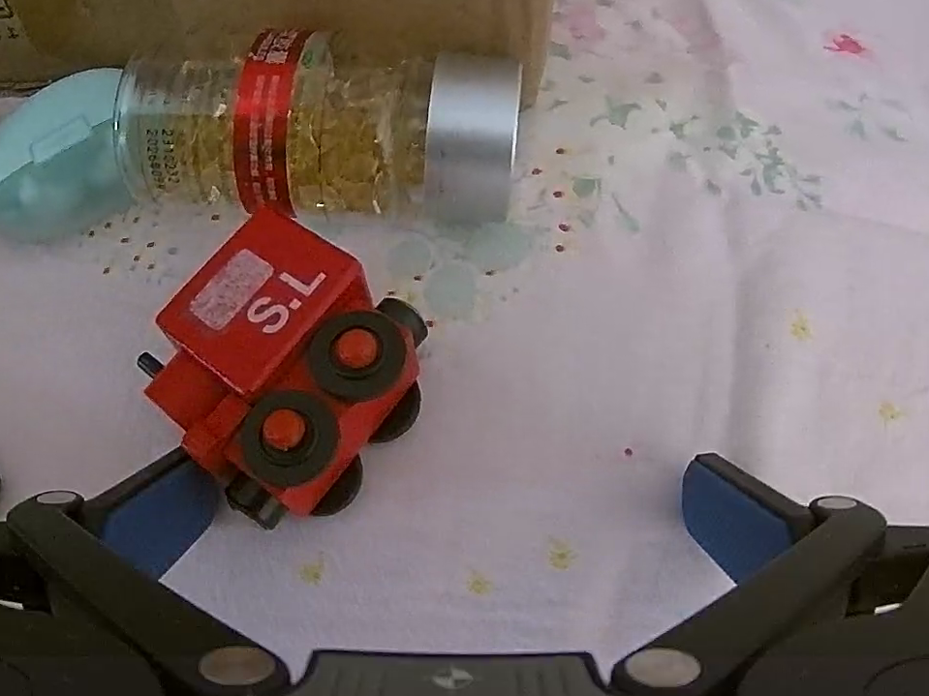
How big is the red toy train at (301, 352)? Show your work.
Real span ≈ 4.8 cm
Opposite edges: (204, 467), (365, 277)
Span in pixels = √((365 - 204)² + (467 - 277)²) = 249 px
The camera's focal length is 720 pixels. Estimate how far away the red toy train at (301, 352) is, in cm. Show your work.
Distance = focal length · real span / span in pixels = 720 · 4.8 / 249 = 13.9 cm
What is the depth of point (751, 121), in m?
0.201
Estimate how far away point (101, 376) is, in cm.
16.0
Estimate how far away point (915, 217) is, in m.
0.186
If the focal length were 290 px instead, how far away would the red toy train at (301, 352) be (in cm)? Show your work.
Distance = focal length · real span / span in pixels = 290 · 4.8 / 249 = 5.6 cm
